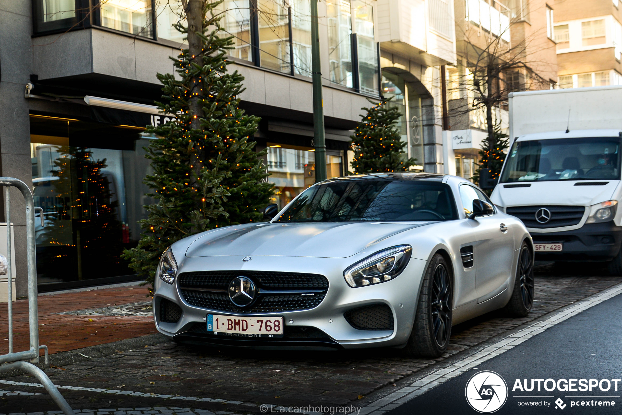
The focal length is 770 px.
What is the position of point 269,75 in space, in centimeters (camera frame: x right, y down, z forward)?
(-89, -279, 1630)

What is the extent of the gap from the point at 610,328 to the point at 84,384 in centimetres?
473

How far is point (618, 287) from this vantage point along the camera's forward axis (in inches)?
415

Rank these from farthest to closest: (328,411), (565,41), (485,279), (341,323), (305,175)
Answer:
(565,41) > (305,175) > (485,279) > (341,323) > (328,411)

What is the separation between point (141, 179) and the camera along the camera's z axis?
15.2 m

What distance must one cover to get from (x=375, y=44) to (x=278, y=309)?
57.3 feet

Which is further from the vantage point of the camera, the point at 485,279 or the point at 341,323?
the point at 485,279

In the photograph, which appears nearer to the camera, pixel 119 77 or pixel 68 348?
pixel 68 348

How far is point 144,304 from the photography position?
31.8 feet

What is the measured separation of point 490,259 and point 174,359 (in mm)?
2988

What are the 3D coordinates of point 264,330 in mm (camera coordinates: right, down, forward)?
(-327, 858, 5414)

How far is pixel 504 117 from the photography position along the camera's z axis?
121 feet

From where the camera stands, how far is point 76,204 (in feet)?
44.1

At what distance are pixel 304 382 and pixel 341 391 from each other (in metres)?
0.35

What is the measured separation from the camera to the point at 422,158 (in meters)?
30.4

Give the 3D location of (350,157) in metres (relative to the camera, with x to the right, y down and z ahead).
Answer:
(1.19, -1.49, 23.11)

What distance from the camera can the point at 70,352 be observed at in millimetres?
6109

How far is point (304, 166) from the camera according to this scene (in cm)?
2081

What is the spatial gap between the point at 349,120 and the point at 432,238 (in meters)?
13.8

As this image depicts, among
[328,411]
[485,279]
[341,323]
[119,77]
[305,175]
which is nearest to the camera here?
[328,411]

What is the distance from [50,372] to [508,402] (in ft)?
10.6

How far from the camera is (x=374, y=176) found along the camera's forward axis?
7.30m

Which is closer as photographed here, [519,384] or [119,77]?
[519,384]
